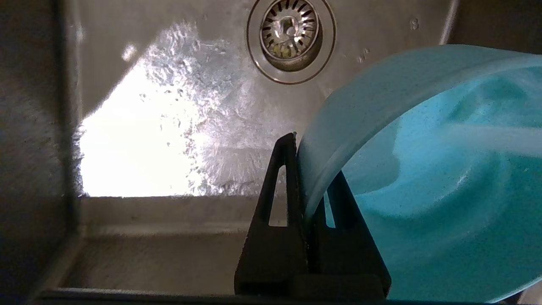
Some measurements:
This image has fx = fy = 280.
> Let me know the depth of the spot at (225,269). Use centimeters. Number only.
31.3
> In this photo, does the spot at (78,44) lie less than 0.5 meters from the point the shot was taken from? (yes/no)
Yes.
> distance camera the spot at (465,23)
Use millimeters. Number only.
358
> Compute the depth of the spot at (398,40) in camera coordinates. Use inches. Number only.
14.8
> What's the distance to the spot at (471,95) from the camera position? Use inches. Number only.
5.0
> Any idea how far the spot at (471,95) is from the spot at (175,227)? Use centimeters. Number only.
33.7
